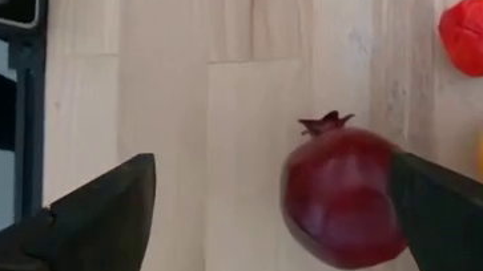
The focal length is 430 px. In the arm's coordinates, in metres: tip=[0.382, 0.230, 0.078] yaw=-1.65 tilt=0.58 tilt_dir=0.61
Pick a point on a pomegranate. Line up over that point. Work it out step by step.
Pomegranate: pixel (342, 193)
Going straight down, the gripper lands at: (304, 163)
Error right in the picture ≈ 0.013 m
Error up in the picture ≈ -0.009 m
Picture right, in the arm's axes = (cos(yaw), sin(yaw)) = (cos(-1.65), sin(-1.65)) = (-0.079, -0.997)
Picture up, in the arm's axes = (-sin(yaw), cos(yaw)) = (0.997, -0.079)
Move = error right × picture right + error up × picture up = 0.013 × (-0.079, -0.997) + (-0.009) × (0.997, -0.079) = (-0.010, -0.012) m
New position = tip + move = (0.382, 0.230) + (-0.010, -0.012) = (0.372, 0.218) m
Length of the move = √((-0.010)² + (-0.012)²) = 0.016 m
Lined up to begin with (within 0.02 m)? 0.016 < 0.02, so yes
